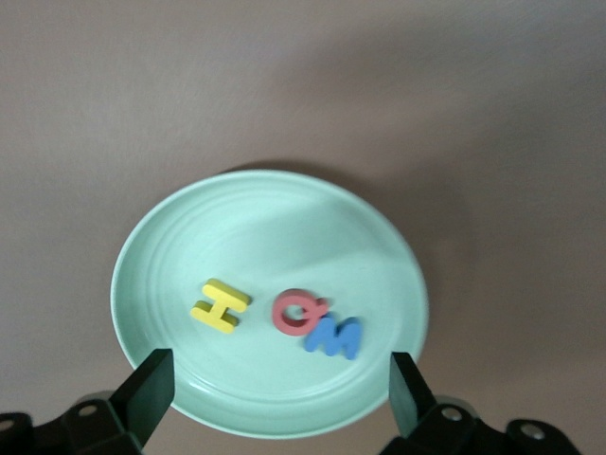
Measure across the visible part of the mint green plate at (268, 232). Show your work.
Physical span ≈ 19.6 cm
Edges: (166, 199), (375, 408)
Span in the image = sqrt((375 - 166)^2 + (408 - 199)^2) = 296 px
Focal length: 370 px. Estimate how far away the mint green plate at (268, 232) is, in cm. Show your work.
Depth = focal length * physical span / span in the image = 370 * 19.6 / 296 = 24.5 cm
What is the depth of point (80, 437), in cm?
9.2
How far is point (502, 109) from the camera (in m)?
0.210
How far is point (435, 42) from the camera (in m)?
0.198
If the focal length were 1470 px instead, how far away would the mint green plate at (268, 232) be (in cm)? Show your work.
Depth = focal length * physical span / span in the image = 1470 * 19.6 / 296 = 97.3 cm
